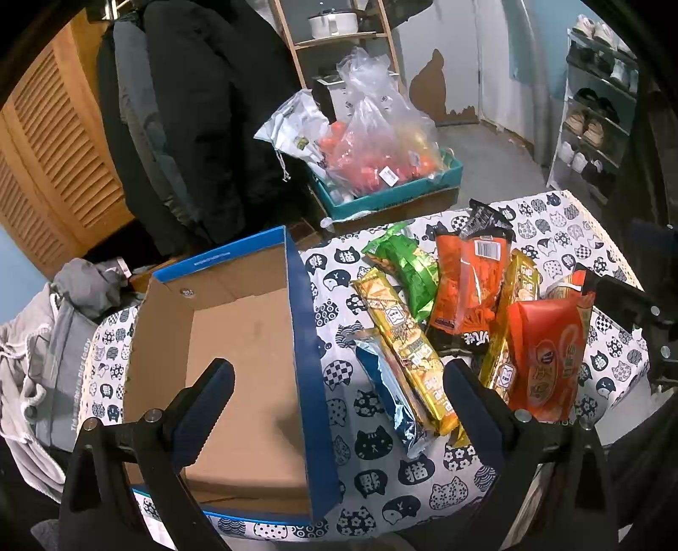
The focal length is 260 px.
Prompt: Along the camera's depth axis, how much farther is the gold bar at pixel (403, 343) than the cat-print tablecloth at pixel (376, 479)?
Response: approx. 0.066 m

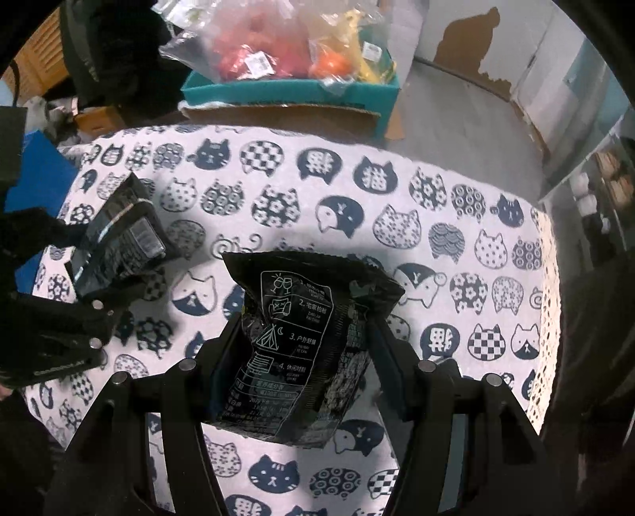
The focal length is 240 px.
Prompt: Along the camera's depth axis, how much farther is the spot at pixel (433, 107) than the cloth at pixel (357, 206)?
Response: approx. 0.621 m

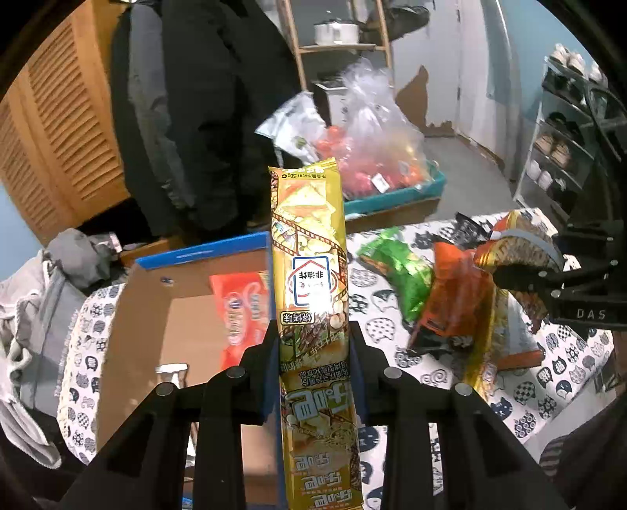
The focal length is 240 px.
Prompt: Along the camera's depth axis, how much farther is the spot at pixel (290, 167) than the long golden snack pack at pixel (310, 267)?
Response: approx. 0.445 m

